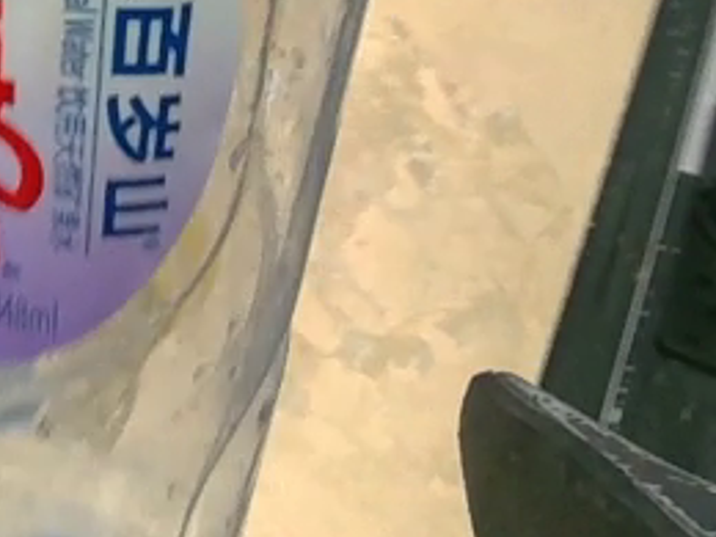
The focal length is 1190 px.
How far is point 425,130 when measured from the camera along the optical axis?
0.709m

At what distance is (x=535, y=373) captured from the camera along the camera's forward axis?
0.628 metres

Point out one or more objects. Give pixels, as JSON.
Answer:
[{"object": "clear bottle", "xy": [83, 81]}]

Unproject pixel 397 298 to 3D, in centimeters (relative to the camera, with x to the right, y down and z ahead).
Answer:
(1.8, 1.5, 63.6)

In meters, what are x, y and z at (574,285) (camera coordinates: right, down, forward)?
(0.112, 0.008, 0.664)

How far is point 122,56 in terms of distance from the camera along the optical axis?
9.2 centimetres

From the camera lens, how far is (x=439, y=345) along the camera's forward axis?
624 millimetres

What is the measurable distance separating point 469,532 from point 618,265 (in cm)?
18.8

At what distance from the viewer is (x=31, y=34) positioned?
90 mm

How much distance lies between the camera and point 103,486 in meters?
0.130

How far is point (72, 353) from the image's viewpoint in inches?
4.50

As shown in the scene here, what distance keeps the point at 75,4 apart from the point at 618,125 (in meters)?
0.678

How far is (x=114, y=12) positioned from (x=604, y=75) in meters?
0.703

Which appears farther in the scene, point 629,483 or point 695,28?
point 695,28

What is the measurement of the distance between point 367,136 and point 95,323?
0.591 metres

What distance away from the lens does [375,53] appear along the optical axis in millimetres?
738

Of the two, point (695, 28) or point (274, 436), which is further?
point (695, 28)
